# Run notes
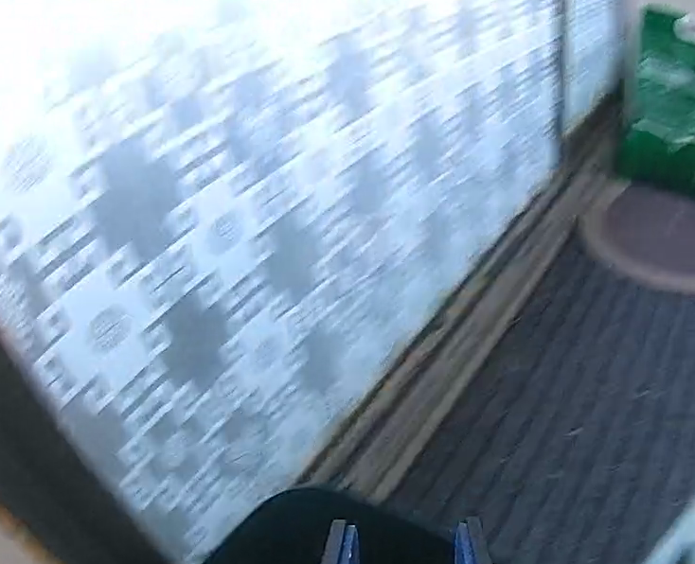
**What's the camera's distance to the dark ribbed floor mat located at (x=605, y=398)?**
74.0 cm

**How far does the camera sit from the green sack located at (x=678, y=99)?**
108.2 cm

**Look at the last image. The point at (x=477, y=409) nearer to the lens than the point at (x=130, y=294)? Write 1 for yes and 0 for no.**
0

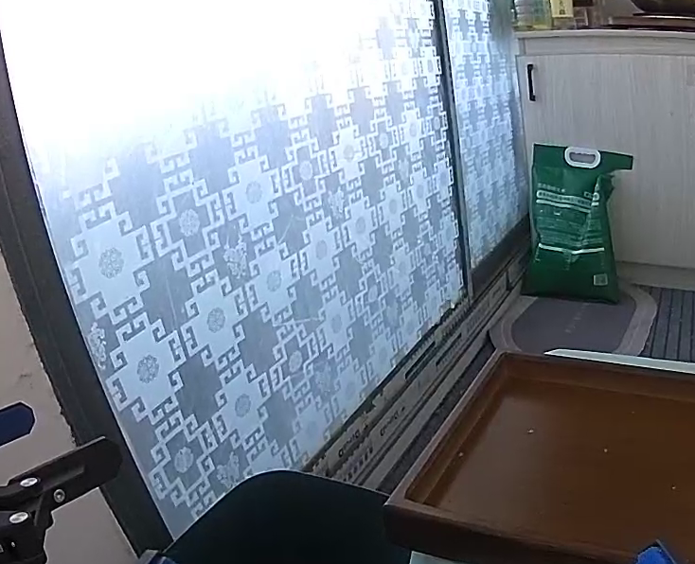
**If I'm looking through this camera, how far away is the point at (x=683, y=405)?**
32.5 cm

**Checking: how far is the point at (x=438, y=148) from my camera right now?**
114.3 cm

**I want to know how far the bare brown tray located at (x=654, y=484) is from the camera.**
26.7 cm

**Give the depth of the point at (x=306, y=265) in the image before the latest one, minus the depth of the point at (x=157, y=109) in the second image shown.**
-7.5 cm

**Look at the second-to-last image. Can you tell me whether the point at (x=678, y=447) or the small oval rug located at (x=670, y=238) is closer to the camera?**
The point at (x=678, y=447)

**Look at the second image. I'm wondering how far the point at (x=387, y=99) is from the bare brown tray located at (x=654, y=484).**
81.6 cm

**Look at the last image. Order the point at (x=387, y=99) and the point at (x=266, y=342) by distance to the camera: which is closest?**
The point at (x=266, y=342)

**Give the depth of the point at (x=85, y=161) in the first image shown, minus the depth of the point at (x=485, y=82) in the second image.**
-113.3 cm

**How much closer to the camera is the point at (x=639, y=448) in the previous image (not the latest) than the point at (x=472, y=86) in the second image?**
69.4 cm

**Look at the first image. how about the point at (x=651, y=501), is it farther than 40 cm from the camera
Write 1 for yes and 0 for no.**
1

